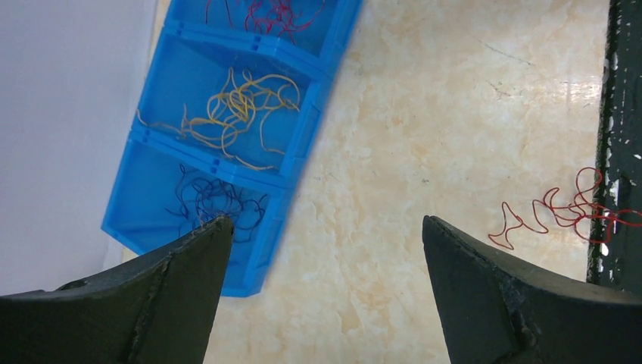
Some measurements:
The blue bin at (192,62) is approximately 15.1 cm in width.
The depth of the blue bin at (192,62) is 49.2 cm.
The estimate for the length of the blue bin at (192,62) is 25.0 cm.
